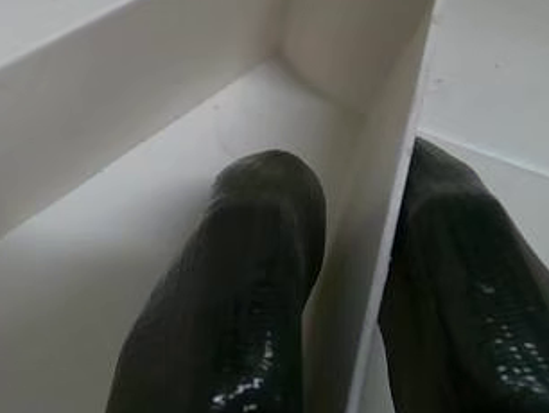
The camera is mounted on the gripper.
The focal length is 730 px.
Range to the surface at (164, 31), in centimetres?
9.9 cm
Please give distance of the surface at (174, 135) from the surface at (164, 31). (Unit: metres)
0.024 m
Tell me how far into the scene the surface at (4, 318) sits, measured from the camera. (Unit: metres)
0.105 m
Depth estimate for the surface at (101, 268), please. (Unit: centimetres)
11.0 cm
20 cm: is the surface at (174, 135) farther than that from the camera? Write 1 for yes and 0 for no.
0
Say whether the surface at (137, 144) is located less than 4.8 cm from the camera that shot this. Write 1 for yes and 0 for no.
0
